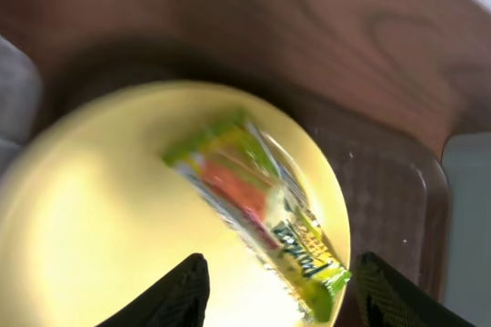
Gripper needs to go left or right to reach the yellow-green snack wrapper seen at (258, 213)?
left

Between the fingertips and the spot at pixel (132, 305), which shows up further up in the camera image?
the fingertips

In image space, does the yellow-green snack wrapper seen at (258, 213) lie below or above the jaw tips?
above

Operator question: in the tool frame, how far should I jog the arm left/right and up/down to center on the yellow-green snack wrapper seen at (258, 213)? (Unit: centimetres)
left by 1.2 centimetres, then down by 3.0 centimetres

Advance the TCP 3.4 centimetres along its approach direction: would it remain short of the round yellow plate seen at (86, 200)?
yes

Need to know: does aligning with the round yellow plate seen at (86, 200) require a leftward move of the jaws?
yes

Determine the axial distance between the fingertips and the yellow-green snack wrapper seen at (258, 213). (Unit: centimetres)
around 7.3 centimetres

